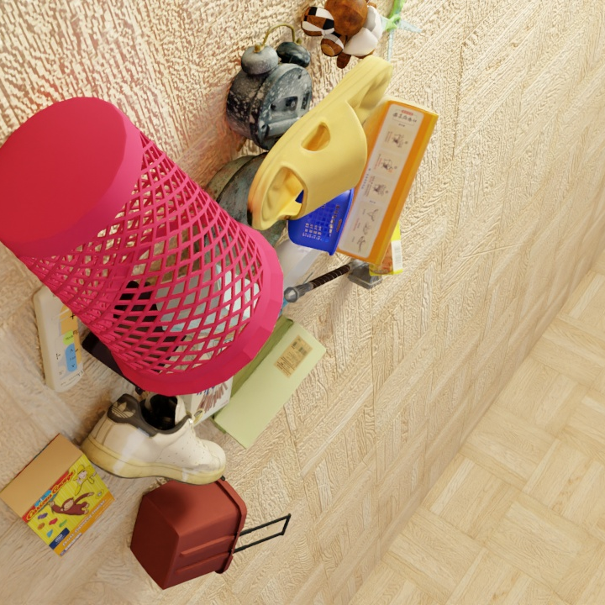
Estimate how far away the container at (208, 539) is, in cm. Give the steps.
Opposite edges: (132, 532), (285, 532)
Real size across the line of sight ~ 21.9 cm
Apparent size = 285 - 132 = 153 px
Focal length ~ 770 px
Depth = focal length * real size / apparent size = 770 * 21.9 / 153 = 110.2 cm
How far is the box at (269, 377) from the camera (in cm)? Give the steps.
Opposite edges: (307, 330), (226, 433)
Real size across the line of sight ~ 18.7 cm
Apparent size = sqrt((307 - 226)**2 + (433 - 330)**2) = 131 px
Depth = focal length * real size / apparent size = 770 * 18.7 / 131 = 109.9 cm
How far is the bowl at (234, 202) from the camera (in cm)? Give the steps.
Opposite edges: (250, 154), (274, 245)
Real size across the line of sight ~ 10.4 cm
Apparent size = sqrt((274 - 250)**2 + (245 - 154)**2) = 94 px
Depth = focal length * real size / apparent size = 770 * 10.4 / 94 = 85.2 cm
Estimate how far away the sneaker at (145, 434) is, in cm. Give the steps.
Opposite edges: (81, 444), (225, 458)
Real size across the line of sight ~ 17.5 cm
Apparent size = sqrt((225 - 81)**2 + (458 - 444)**2) = 145 px
Depth = focal length * real size / apparent size = 770 * 17.5 / 145 = 92.9 cm
